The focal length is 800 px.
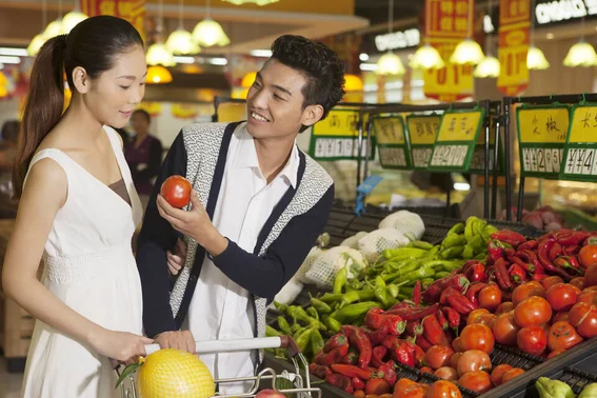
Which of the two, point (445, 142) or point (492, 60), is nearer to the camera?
point (445, 142)

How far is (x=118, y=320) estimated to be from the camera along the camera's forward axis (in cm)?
221

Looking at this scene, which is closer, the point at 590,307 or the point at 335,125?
the point at 590,307

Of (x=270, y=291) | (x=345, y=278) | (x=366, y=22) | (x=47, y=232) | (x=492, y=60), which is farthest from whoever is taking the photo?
(x=366, y=22)

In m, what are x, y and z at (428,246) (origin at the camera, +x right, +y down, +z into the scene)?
(0.66, 0.24, 4.08)

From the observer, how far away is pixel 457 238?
3901 mm

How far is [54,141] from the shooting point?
6.85ft

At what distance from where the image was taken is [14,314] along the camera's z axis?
6.18 metres

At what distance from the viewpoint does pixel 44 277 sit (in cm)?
219

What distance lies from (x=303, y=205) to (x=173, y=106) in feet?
46.2

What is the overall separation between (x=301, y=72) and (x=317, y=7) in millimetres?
11812

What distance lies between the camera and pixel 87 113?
6.98 ft

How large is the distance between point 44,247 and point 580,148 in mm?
2251

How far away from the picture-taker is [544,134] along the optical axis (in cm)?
368

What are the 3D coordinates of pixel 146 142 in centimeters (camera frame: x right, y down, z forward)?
(-185, -69, 981)

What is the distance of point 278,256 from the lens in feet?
7.70

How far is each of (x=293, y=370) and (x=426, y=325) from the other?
51cm

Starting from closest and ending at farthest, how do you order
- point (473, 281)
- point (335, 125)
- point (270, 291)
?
point (270, 291)
point (473, 281)
point (335, 125)

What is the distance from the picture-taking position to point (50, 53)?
221cm

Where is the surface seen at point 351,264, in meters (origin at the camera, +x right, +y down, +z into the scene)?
(0.27, 0.33, 4.06)

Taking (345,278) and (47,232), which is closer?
(47,232)

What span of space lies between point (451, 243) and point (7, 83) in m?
13.1

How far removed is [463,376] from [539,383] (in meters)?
0.30
